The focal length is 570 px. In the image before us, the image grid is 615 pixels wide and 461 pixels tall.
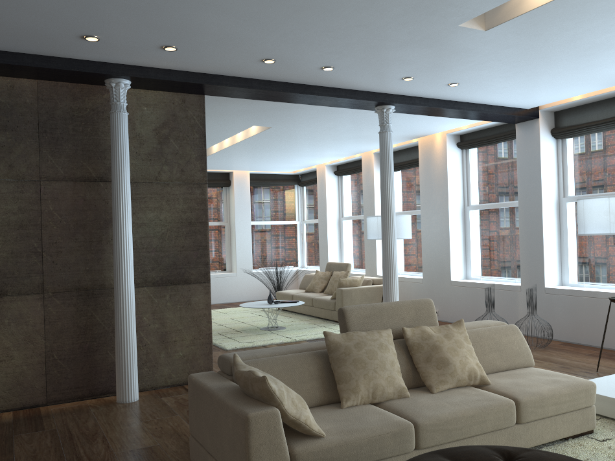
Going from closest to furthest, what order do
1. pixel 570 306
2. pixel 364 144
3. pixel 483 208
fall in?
pixel 570 306
pixel 483 208
pixel 364 144

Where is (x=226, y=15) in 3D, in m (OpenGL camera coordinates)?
(-0.57, 1.51, -4.04)

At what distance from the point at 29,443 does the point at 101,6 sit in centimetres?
310

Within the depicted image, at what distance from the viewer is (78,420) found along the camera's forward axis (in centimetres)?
465

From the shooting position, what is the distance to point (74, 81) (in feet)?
17.1

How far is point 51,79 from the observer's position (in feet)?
16.8

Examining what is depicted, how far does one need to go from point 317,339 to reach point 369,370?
451cm

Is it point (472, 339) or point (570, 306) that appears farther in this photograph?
point (570, 306)

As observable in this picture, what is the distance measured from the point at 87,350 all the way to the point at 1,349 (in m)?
0.69

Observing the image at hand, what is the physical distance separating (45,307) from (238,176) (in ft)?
27.5

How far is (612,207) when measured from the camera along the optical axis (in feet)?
17.6

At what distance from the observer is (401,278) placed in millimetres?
10204

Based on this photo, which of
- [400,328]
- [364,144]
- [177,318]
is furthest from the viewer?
[364,144]

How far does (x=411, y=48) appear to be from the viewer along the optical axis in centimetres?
487

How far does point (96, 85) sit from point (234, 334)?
436cm

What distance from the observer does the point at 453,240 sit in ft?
29.9

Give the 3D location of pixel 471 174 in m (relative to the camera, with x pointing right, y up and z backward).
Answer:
(2.61, 0.89, -9.14)

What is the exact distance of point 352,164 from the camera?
39.7 feet

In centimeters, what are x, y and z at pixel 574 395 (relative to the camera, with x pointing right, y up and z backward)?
(177, -110, -379)

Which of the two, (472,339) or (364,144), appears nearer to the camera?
(472,339)

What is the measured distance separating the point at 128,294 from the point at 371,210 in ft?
21.6

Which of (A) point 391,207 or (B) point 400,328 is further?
(A) point 391,207

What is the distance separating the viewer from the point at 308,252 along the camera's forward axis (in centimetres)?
1406
